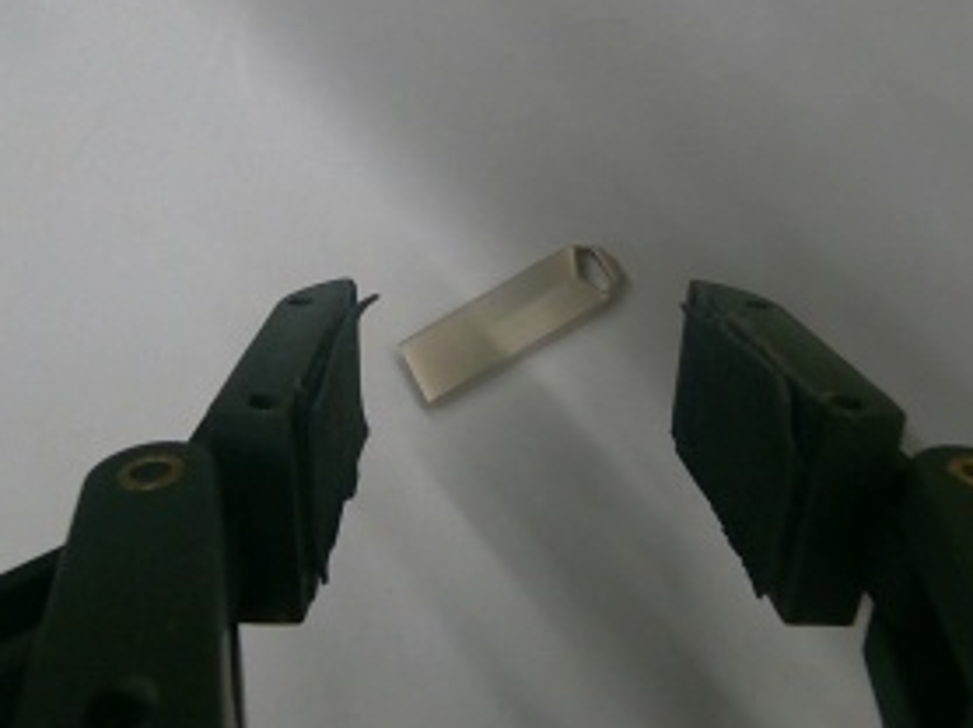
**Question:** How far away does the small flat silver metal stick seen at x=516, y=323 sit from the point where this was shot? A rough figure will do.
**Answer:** 13 centimeters.

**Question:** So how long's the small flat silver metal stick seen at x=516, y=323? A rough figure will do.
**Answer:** 4 centimeters.

